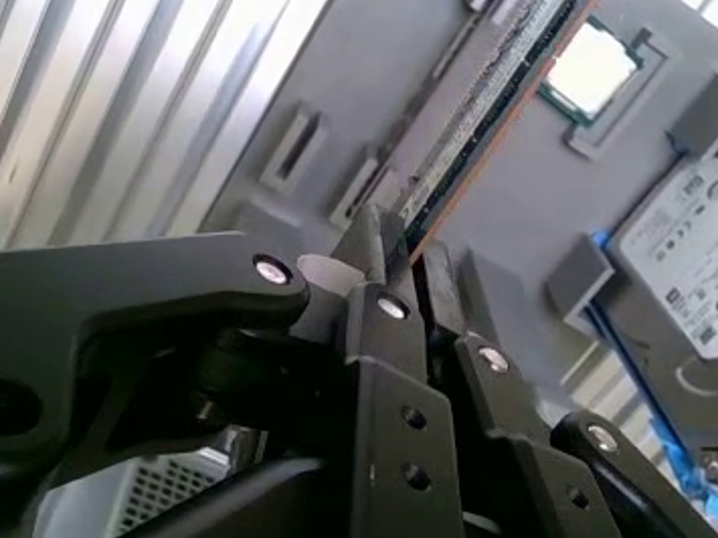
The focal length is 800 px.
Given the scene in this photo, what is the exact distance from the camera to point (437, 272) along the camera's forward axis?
144 millimetres

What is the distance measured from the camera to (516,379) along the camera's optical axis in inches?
4.79

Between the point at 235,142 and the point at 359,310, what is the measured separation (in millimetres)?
273

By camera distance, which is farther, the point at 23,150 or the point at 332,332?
the point at 23,150

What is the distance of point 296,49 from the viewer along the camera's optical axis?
0.354 metres

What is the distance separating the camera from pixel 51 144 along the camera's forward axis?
14.65 inches

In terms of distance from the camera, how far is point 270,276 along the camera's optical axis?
10.9 centimetres

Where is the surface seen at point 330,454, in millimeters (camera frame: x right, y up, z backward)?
(-3, -21, -89)

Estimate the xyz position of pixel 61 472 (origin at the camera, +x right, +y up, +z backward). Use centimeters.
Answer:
(-3.3, -2.3, -8.8)

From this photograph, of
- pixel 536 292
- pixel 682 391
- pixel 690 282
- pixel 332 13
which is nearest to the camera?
pixel 682 391

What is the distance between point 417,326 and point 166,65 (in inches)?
10.83

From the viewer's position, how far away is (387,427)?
87 millimetres

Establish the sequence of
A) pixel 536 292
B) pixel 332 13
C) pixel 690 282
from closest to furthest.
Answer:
pixel 690 282
pixel 332 13
pixel 536 292

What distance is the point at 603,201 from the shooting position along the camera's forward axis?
1.265 ft

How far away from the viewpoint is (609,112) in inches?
14.00

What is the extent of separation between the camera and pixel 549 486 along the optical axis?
3.53 inches

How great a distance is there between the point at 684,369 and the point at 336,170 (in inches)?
6.87

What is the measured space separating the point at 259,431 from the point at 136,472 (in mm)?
267

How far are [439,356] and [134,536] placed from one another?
0.216 ft

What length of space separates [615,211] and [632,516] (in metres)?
0.303

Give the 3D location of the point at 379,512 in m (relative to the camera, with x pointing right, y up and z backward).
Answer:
(0.002, -0.023, -0.074)

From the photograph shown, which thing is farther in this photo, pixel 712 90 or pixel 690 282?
pixel 712 90

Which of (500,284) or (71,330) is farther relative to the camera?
(500,284)
